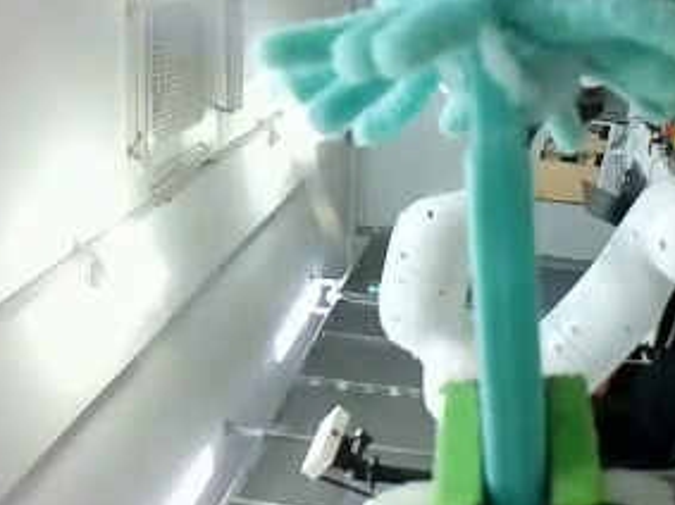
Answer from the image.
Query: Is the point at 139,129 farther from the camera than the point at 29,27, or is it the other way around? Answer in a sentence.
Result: Between the point at 29,27 and the point at 139,129, the one that lies farther from the camera is the point at 139,129.
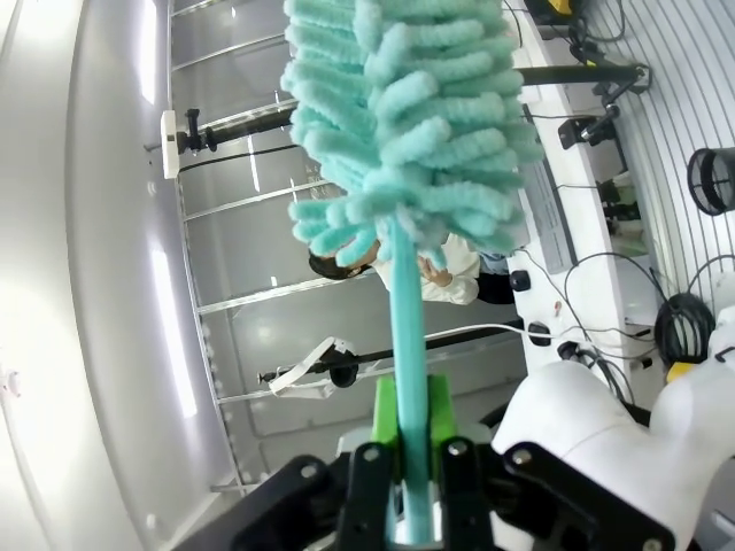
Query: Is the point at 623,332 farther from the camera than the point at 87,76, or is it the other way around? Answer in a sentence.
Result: Between the point at 87,76 and the point at 623,332, the one that lies farther from the camera is the point at 87,76.
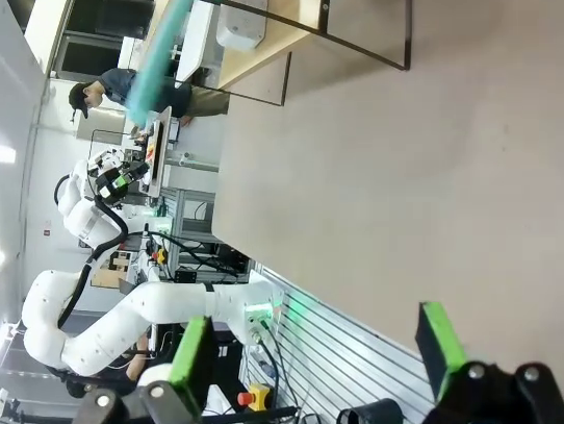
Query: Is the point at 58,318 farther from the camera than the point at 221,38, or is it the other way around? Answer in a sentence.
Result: Between the point at 221,38 and the point at 58,318, the one that lies farther from the camera is the point at 58,318.
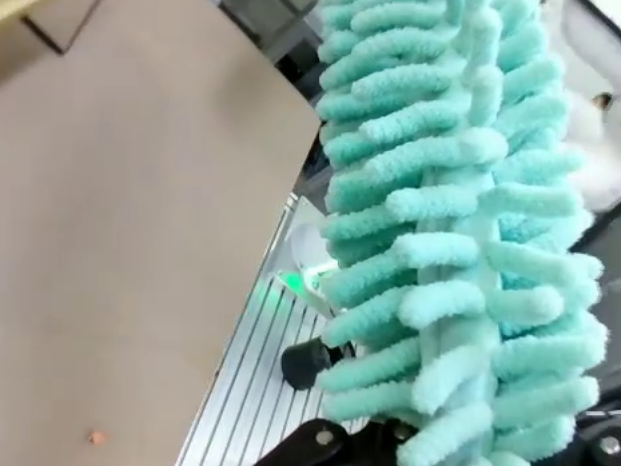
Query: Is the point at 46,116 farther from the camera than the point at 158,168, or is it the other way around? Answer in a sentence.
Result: Between the point at 158,168 and the point at 46,116, the one that lies farther from the camera is the point at 158,168.
